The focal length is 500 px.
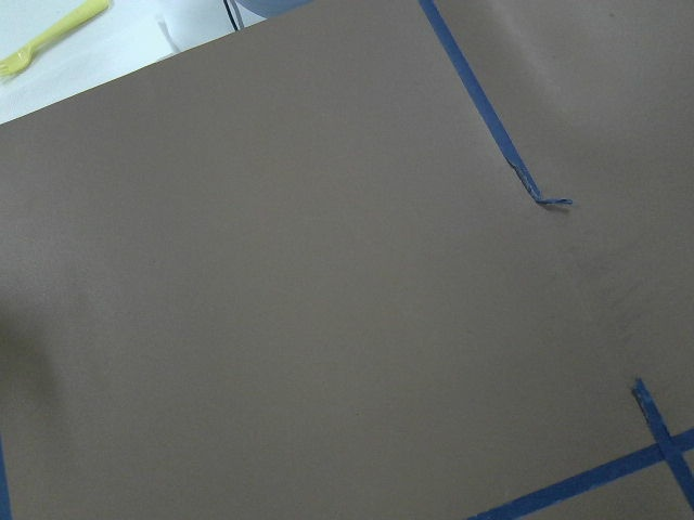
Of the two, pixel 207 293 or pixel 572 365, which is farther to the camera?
pixel 207 293

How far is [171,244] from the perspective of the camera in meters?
0.372

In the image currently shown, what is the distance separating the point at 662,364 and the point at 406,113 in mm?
241

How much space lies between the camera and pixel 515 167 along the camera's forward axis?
35.7 centimetres

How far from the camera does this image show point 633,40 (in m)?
0.375

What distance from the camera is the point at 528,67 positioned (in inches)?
14.93

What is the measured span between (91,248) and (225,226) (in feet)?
0.340

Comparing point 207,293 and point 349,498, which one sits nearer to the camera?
point 349,498

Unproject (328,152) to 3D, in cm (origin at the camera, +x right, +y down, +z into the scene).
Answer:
(-1.5, -8.3, 37.9)

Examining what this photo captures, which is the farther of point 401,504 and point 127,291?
point 127,291

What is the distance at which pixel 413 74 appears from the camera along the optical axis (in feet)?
1.276

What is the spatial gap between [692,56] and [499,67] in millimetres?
138

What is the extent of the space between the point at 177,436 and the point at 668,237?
347mm

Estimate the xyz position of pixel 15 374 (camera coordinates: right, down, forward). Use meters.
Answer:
(-0.235, 0.079, 0.357)

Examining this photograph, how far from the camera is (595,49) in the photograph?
1.236 feet

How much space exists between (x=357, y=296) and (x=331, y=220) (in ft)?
0.195

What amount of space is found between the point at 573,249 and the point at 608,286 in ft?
0.105

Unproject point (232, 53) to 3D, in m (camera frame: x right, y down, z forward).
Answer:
(-0.095, -0.173, 0.415)

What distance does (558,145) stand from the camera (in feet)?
1.174

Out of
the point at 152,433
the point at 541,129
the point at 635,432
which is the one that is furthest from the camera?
the point at 541,129

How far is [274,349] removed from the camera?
340 mm

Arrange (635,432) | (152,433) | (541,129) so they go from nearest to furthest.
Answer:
(635,432) < (152,433) < (541,129)

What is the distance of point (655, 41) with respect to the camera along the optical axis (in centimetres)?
37.3
